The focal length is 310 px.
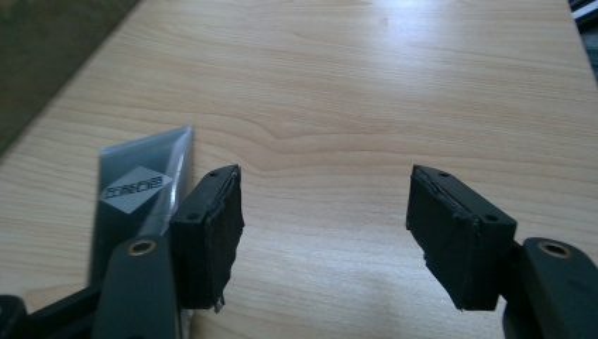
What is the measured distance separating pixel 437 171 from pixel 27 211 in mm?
232

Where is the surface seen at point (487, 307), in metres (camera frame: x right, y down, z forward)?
(0.044, 0.032, 0.070)

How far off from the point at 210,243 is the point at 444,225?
59 millimetres

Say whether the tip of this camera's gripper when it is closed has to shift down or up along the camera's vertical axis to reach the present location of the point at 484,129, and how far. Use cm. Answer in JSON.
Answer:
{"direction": "up", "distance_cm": 3.1}

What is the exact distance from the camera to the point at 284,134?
0.199m

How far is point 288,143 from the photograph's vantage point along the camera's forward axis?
7.66 inches

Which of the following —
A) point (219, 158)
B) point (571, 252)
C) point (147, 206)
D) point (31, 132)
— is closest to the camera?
point (571, 252)

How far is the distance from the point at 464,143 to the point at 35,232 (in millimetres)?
259

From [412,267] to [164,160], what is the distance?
0.483 feet

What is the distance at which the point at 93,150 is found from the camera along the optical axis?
21.0 cm

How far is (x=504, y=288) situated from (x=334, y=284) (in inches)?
3.47

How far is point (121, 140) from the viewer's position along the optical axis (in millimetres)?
211

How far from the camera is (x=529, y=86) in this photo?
0.199m

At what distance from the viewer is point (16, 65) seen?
0.707 ft

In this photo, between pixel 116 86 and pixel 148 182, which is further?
pixel 116 86

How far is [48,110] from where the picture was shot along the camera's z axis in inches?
9.32

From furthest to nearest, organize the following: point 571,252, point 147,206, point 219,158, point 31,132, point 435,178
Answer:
point 31,132 > point 219,158 > point 147,206 > point 435,178 > point 571,252

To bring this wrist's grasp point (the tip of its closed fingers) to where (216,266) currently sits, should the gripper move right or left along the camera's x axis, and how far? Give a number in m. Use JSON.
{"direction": "left", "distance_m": 0.028}

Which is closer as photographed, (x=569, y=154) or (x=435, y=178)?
(x=435, y=178)

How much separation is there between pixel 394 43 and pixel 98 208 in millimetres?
227

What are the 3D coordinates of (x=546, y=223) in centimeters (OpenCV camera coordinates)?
(12.3, 2.7, 15.1)

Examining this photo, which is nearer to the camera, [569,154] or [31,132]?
[569,154]

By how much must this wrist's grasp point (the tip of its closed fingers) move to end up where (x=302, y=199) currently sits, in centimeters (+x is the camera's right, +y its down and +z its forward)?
(-0.7, 1.1, 6.0)

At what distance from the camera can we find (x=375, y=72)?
0.722ft

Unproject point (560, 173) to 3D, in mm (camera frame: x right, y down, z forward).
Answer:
(142, 2, 165)

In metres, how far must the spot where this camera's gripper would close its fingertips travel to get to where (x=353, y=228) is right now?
0.058

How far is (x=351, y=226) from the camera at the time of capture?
16.1 cm
